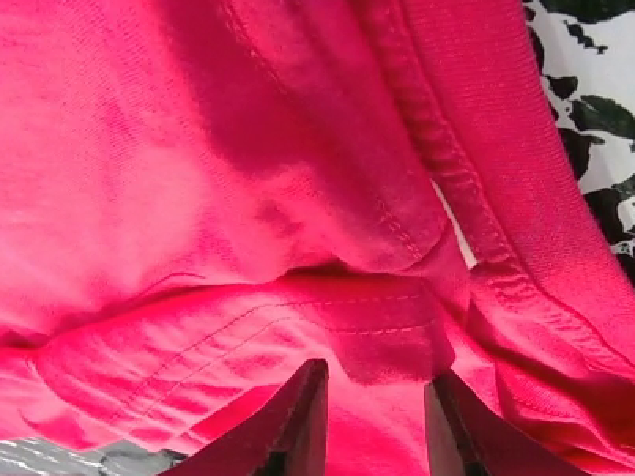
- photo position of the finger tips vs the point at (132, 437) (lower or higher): Higher.
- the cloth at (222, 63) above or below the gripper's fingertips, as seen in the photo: Above.
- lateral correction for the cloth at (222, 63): Left.
